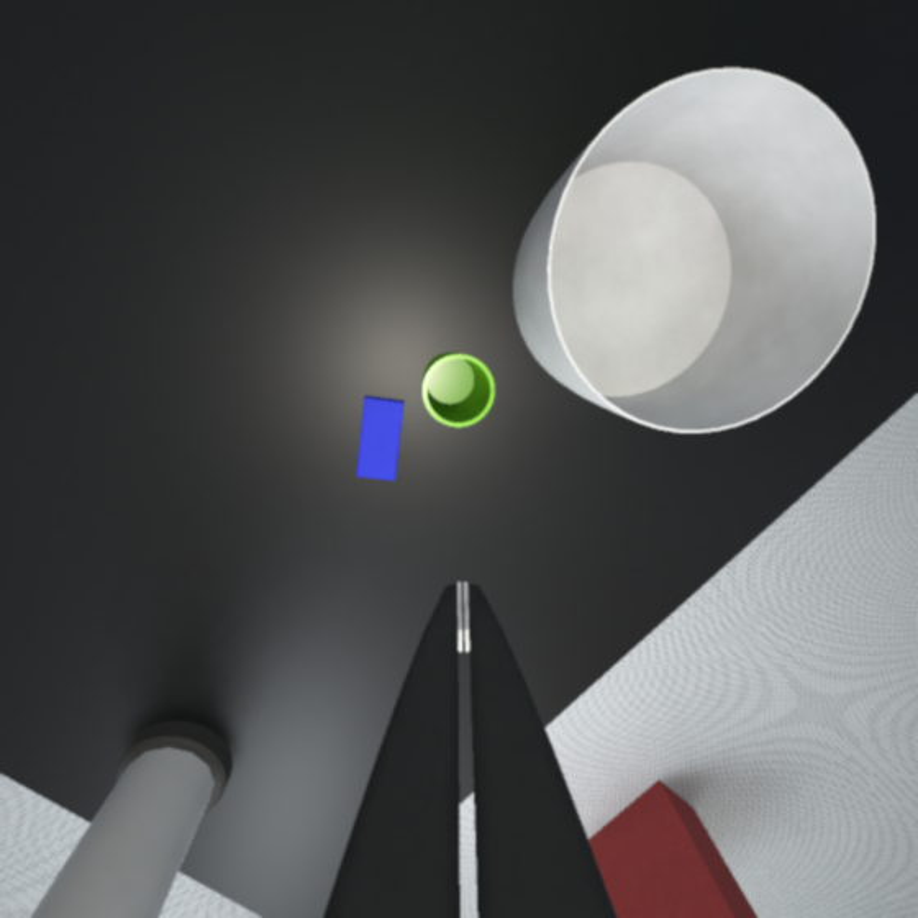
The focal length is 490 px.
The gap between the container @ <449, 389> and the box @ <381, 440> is 1.7 centimetres.
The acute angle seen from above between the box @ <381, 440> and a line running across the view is 82°.
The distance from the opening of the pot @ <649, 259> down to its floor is 11.4 centimetres.
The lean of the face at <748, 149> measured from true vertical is 2°.
